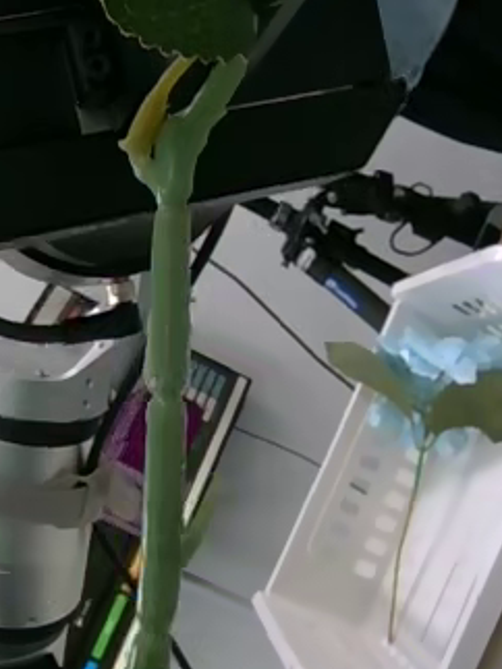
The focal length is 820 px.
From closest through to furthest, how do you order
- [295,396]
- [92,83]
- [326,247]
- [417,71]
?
[92,83] → [326,247] → [417,71] → [295,396]

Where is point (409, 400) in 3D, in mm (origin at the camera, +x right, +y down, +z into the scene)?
(145, 62, 769)

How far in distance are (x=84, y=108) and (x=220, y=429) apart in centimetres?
208.5

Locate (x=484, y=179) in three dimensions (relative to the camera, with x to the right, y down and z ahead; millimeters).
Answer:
(702, -470, 2575)

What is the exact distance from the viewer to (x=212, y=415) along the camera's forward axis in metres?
2.26

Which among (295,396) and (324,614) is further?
(295,396)

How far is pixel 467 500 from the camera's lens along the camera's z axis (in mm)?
746

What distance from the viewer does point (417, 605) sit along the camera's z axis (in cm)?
73.5

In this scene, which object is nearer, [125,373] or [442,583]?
[125,373]

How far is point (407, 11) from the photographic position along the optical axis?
1.42 metres

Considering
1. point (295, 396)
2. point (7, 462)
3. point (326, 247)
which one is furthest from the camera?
point (295, 396)

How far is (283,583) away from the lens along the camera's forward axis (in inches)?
32.49

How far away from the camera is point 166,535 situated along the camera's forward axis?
4.94 inches

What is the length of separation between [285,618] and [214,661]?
5.620 ft

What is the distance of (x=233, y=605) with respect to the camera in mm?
2339

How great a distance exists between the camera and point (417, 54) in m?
1.46

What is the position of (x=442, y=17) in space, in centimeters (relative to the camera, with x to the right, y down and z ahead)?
(31.7, -52.8, 141.5)

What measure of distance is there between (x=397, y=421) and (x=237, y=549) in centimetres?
163.0

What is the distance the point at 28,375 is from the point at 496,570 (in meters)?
0.39

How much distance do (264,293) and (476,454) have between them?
1.68 m

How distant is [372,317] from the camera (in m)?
1.18

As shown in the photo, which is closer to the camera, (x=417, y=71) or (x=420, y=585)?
(x=420, y=585)

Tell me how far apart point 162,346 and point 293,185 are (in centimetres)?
8.4
